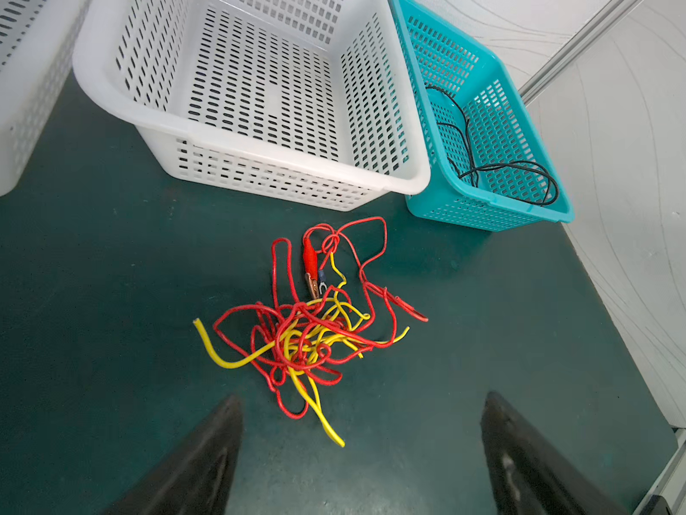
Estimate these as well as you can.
Estimate the distance between the camera and point [167, 386]. Measure in inches. Answer in JSON. Answer: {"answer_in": 8.4}
between the green bench seen at [88, 312] and point [523, 447] which is further from camera
Answer in JSON. Answer: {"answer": "green bench seen at [88, 312]"}
Let me know the depth of point [543, 453]. Measure in inches. Answer in JSON. Answer: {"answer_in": 2.6}
Is point [40, 471] less than 4 in away from where the picture was taken? Answer in JSON. Answer: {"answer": false}
